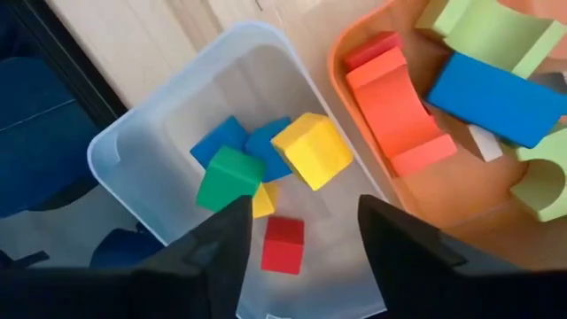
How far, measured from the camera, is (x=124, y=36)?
0.193 metres

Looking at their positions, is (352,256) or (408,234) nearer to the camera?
(408,234)

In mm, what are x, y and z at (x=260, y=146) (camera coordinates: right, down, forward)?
(-14, -8, 180)

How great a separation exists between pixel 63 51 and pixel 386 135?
219 millimetres

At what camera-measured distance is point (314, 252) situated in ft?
0.837

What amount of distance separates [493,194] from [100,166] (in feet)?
0.881

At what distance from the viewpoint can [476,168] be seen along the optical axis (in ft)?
0.690

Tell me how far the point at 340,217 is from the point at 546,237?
13.8 cm

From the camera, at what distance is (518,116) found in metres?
0.155

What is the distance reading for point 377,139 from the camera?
6.40 inches

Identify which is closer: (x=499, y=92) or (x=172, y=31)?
(x=499, y=92)

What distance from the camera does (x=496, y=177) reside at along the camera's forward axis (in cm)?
21.2

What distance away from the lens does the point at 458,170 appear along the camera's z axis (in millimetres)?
212

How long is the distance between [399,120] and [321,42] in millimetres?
71

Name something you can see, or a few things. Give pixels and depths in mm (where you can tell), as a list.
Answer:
- yellow cube (312, 151): 149 mm
- clear tray (142, 133)

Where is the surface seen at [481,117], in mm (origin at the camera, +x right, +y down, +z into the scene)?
(111, -24, 160)

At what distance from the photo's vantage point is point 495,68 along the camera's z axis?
0.152 meters

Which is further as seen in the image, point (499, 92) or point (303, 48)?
point (303, 48)
